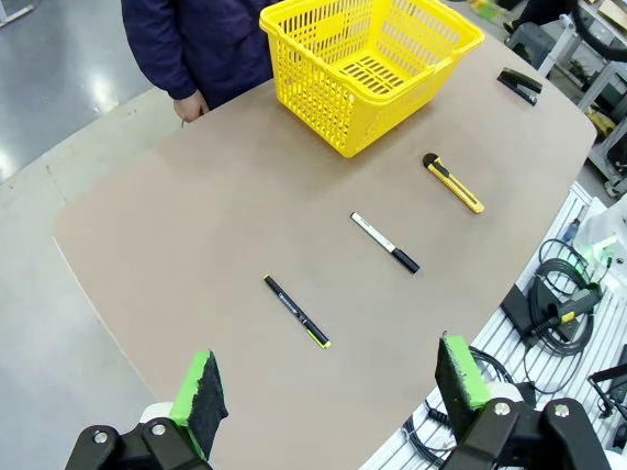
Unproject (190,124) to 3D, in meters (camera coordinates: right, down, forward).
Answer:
(-0.220, -0.198, 0.670)

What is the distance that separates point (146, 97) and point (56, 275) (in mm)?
1010

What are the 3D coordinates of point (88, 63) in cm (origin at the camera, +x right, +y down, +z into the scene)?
(-130.7, -100.3, 190.5)

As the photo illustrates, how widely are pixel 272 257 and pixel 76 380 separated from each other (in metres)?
1.107

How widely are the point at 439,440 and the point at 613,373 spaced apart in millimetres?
368

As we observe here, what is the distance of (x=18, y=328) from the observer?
1213mm

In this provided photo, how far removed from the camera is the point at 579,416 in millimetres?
77

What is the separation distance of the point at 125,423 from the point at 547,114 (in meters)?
1.595

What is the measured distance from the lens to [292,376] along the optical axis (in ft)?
1.677

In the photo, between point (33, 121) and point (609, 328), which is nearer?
point (609, 328)

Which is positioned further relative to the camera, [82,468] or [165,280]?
[165,280]

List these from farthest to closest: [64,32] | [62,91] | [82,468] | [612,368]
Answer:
[64,32]
[62,91]
[612,368]
[82,468]

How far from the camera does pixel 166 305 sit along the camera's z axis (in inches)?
20.75

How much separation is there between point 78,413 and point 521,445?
1486mm

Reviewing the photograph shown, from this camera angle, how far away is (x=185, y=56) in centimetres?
79.9

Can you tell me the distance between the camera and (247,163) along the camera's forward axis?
2.135ft

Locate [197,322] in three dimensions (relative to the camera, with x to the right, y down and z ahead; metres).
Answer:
(-0.160, 0.121, 0.524)

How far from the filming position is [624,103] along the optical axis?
194.5 centimetres

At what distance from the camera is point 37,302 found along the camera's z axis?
1276mm

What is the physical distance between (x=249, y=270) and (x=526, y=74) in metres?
0.917

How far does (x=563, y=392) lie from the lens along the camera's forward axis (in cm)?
69.5

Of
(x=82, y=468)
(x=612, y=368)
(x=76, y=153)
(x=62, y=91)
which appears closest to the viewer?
(x=82, y=468)

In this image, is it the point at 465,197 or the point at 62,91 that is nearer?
the point at 465,197
